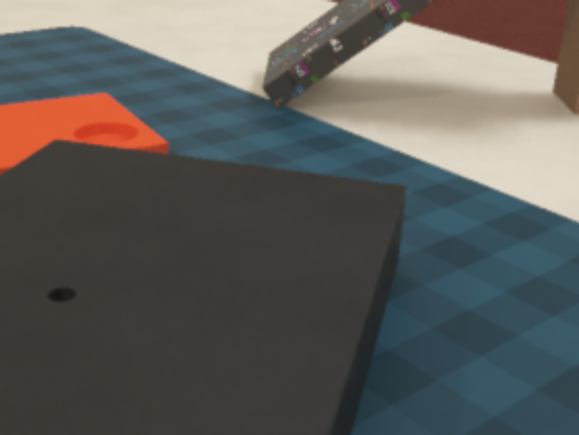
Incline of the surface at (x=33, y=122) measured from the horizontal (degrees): 0°
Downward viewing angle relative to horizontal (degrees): 25°
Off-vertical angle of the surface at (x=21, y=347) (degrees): 90°
